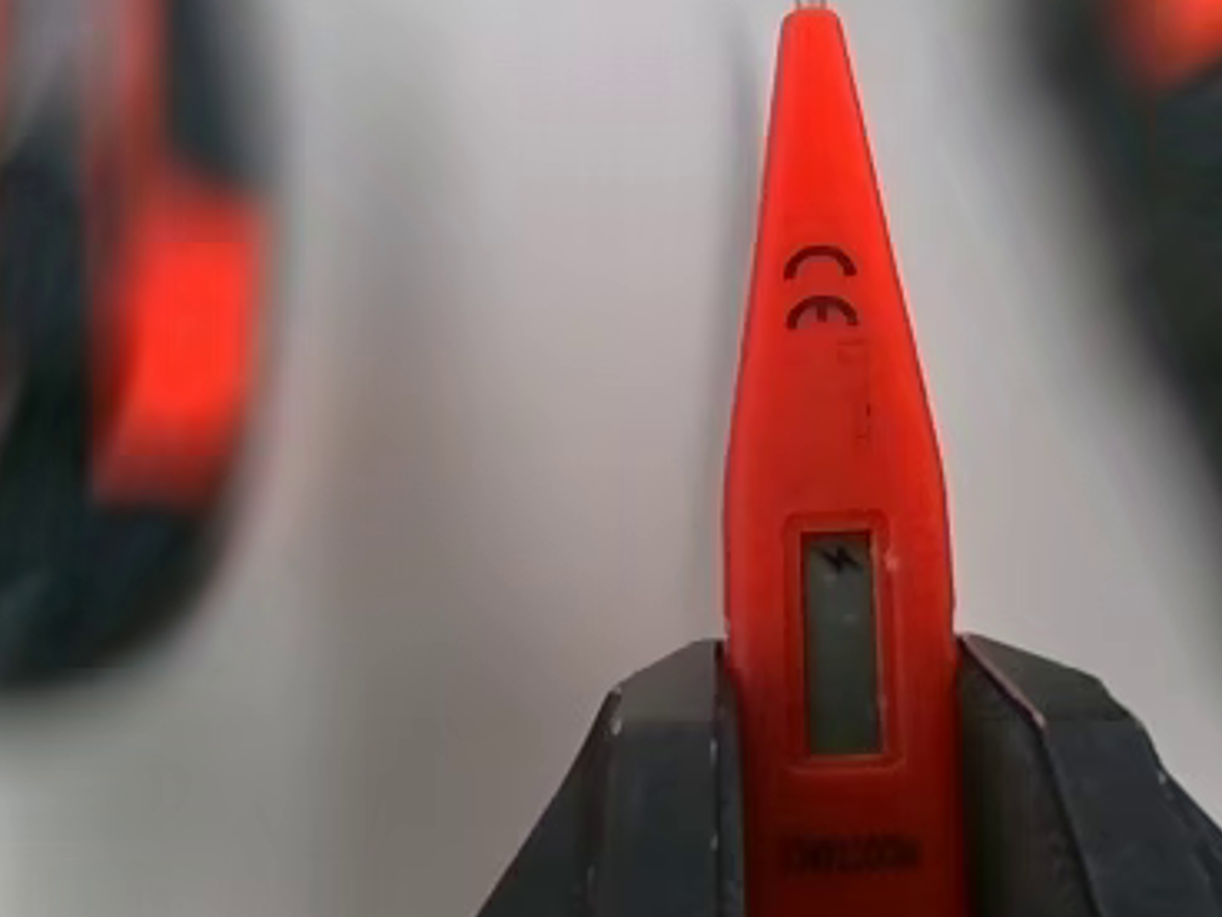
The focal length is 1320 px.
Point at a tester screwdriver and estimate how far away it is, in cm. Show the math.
Location: (838, 652)
Edges: (730, 609), (952, 600)
Apparent span = sqrt((952 - 730)^2 + (609 - 600)^2) = 222 px
True span ≈ 1.5 cm
Depth = focal length * true span / apparent span = 1320 * 1.5 / 222 = 8.9 cm
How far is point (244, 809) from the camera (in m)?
0.12
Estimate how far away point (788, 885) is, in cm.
8.4
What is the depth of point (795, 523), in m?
0.09
